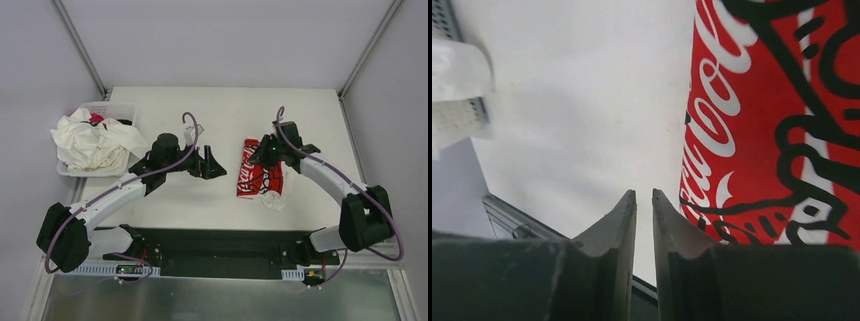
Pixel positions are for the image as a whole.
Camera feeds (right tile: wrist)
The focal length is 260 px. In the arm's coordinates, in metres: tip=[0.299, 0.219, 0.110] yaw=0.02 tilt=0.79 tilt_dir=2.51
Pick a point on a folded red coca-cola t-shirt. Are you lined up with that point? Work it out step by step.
Folded red coca-cola t-shirt: pixel (766, 134)
Going straight down, the gripper lands at: (697, 160)
Gap right in the picture ≈ 0.045 m
Gap up in the picture ≈ 0.030 m
Picture right, in the arm's axes = (cos(yaw), sin(yaw)) = (cos(0.02), sin(0.02)) = (1.000, 0.020)
Picture up, in the arm's axes = (-sin(yaw), cos(yaw)) = (-0.020, 1.000)
Move = gap right × picture right + gap up × picture up = 0.045 × (1.000, 0.020) + 0.030 × (-0.020, 1.000) = (0.044, 0.031) m
New position = tip + move = (0.299, 0.219) + (0.044, 0.031) = (0.343, 0.250) m
Distance to move = √(0.044² + 0.031²) = 0.054 m
Lined up (within 0.02 m)? 0.054 ≥ 0.02, so no
